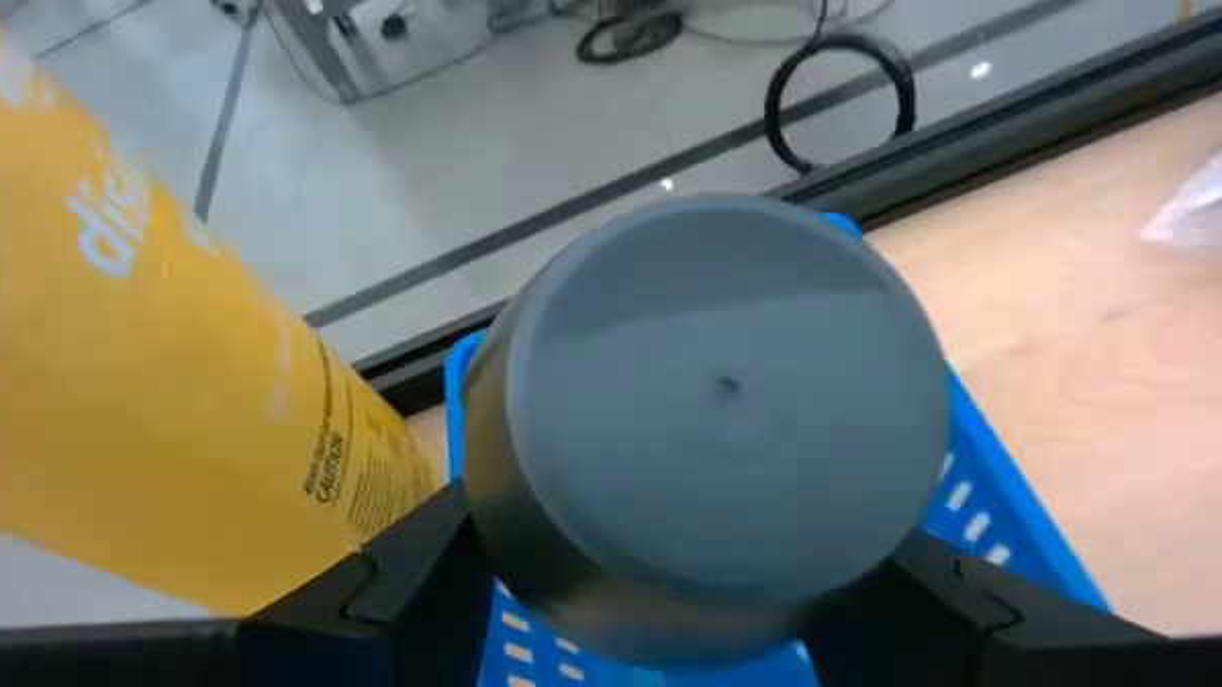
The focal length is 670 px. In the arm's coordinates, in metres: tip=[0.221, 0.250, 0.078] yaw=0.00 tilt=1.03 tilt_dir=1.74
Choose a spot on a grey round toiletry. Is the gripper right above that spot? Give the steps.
Grey round toiletry: pixel (724, 409)
Where the gripper would land: (634, 490)
Gap right in the image ~ 0.017 m
Gap up in the image ~ -0.016 m (measured parallel to the ground, though from here the point appears above the landing spot)
Image right, in the arm's axes = (cos(yaw), sin(yaw)) = (cos(0.00), sin(0.00)) = (1.000, 0.000)
Image up, in the arm's axes = (-sin(yaw), cos(yaw)) = (0.000, 1.000)
Move = gap right * image right + gap up * image up = 0.017 * (1.000, 0.000) + (-0.016) * (0.000, 1.000) = (0.017, -0.016) m
Target = tip + move = (0.221, 0.250) + (0.017, -0.016) = (0.238, 0.234) m
Length of the move = sqrt(0.017**2 + (-0.016)**2) = 0.023 m
Lined up (within 0.02 m)? 0.023 >= 0.02, so no
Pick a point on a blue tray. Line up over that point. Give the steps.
Blue tray: pixel (998, 532)
Where the gripper would land: (634, 490)
Gap right in the image ~ 0.066 m
Gap up in the image ~ 0.004 m
Image right, in the arm's axes = (cos(yaw), sin(yaw)) = (cos(0.00), sin(0.00)) = (1.000, 0.000)
Image up, in the arm's axes = (-sin(yaw), cos(yaw)) = (0.000, 1.000)
Move = gap right * image right + gap up * image up = 0.066 * (1.000, 0.000) + 0.004 * (0.000, 1.000) = (0.066, 0.004) m
Target = tip + move = (0.221, 0.250) + (0.066, 0.004) = (0.287, 0.254) m
Length of the move = sqrt(0.066**2 + 0.004**2) = 0.066 m
Lined up before moving (within 0.02 m)? 0.066 >= 0.02, so no
